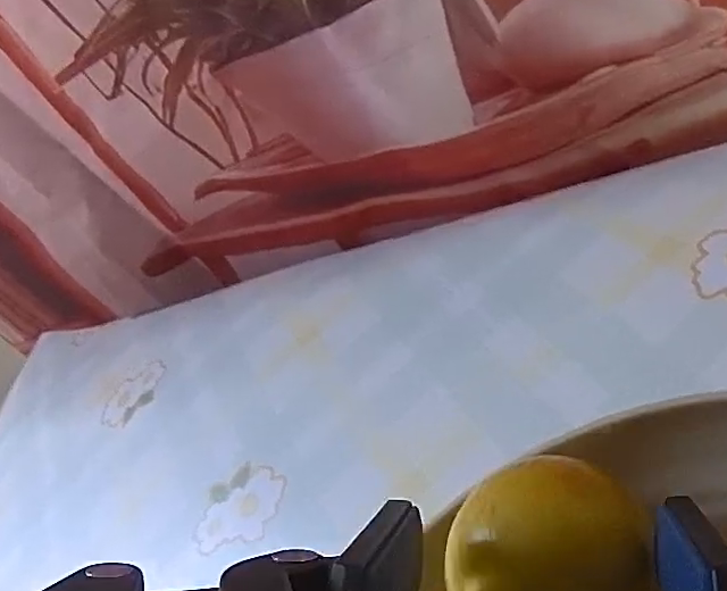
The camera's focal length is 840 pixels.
Estimate depth: the yellow-green fruit at x=548, y=562.
15.6 centimetres

How far does point x=122, y=180 lie from the point of view of this shot?
54.5 centimetres

What's the z-distance of point x=111, y=31 from the camera?
43.7 centimetres

What's the camera-distance offset of point x=57, y=505 beyond point x=703, y=465?
23.0 centimetres

I want to know how far point x=322, y=0 is from the camera.
38.1 centimetres

